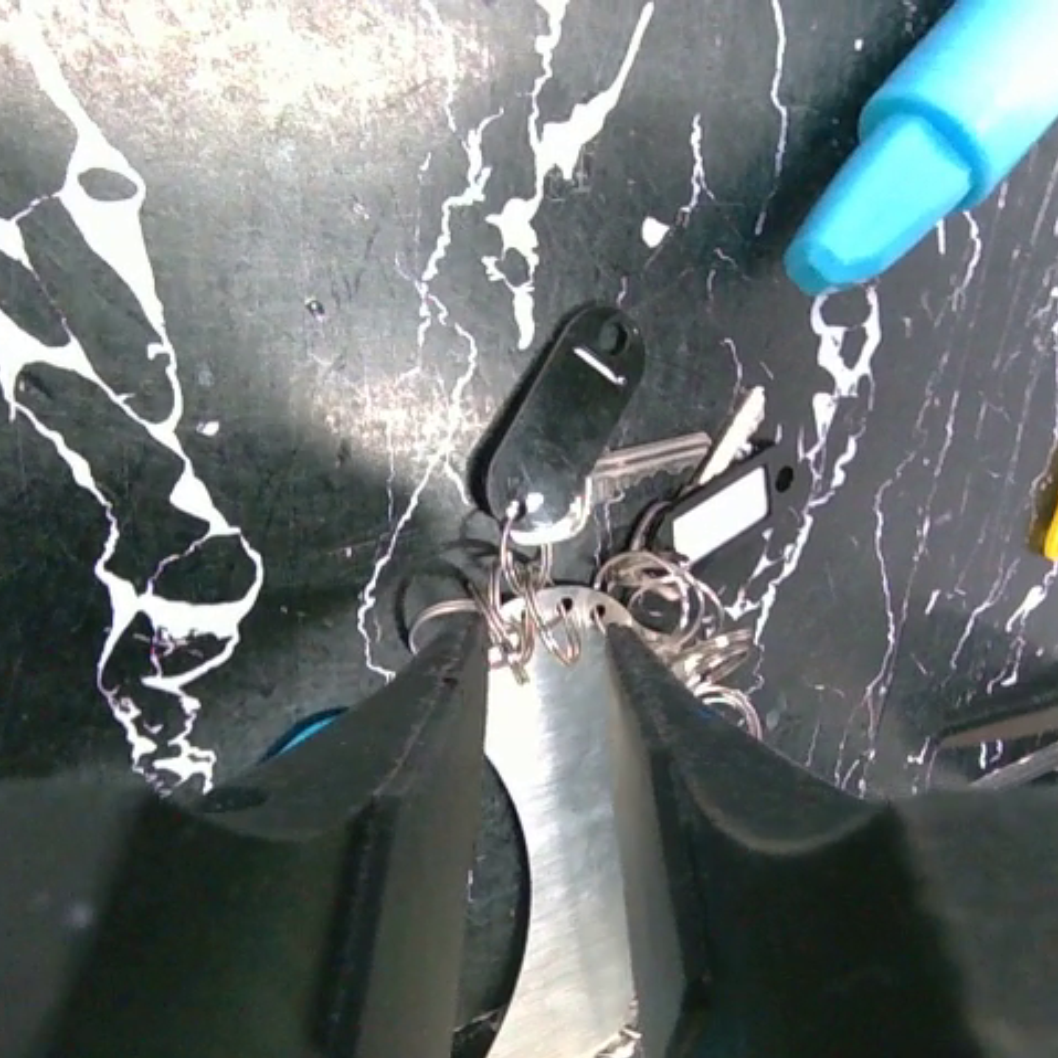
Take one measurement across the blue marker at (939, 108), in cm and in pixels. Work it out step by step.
Actual size ≈ 3.1 cm
Edges: (897, 70), (1009, 171)
Apparent size = sqrt((1009 - 897)^2 + (171 - 70)^2) = 151 px
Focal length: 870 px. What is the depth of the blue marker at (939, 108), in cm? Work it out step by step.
Depth = focal length * actual size / apparent size = 870 * 3.1 / 151 = 17.9 cm
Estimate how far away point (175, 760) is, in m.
0.156
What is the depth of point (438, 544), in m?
0.170
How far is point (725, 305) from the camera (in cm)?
18.7
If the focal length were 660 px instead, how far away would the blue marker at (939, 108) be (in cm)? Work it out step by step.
Depth = focal length * actual size / apparent size = 660 * 3.1 / 151 = 13.5 cm
